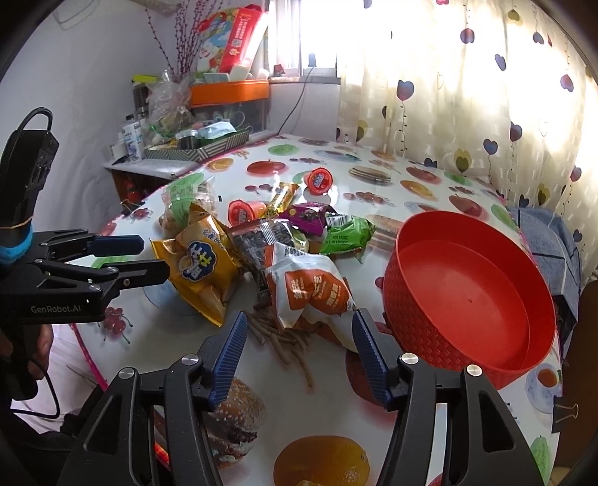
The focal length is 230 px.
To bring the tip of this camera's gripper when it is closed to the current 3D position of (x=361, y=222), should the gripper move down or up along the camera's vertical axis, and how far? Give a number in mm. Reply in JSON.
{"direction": "up", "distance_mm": 73}

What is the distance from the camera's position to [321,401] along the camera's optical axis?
147 millimetres

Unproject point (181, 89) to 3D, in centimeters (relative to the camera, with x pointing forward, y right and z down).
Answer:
(62.8, -44.9, -63.0)

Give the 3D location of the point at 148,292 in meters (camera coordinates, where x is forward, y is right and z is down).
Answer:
(0.220, -0.170, 0.044)

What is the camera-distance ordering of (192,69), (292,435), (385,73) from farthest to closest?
(192,69)
(385,73)
(292,435)

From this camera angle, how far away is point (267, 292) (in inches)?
7.87

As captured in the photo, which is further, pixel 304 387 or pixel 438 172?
pixel 438 172

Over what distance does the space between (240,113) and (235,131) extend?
14.5 cm

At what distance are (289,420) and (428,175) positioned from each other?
0.590m

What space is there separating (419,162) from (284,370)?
65.6 centimetres

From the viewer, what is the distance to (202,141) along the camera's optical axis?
1.932 feet

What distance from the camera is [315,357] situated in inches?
6.94

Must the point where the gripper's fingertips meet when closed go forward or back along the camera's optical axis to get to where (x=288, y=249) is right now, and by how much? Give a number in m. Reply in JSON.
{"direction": "forward", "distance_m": 0.054}

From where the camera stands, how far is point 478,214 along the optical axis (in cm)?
36.0

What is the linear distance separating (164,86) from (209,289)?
89.1 centimetres

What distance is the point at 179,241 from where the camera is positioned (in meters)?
0.205

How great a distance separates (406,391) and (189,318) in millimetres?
198

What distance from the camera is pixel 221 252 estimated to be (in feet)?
0.655

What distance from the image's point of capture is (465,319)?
0.191 meters

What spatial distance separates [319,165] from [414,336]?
428 mm

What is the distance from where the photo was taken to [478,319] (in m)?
0.189

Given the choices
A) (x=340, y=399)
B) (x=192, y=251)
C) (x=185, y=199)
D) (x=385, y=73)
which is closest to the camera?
(x=340, y=399)

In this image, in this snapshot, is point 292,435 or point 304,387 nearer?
point 292,435

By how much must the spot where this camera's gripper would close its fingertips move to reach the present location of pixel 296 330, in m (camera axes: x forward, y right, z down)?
(0.067, -0.003, 0.031)

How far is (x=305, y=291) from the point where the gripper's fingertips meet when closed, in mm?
27

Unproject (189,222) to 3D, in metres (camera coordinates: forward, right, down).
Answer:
(0.228, -0.118, -0.034)

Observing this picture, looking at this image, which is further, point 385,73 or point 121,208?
point 121,208
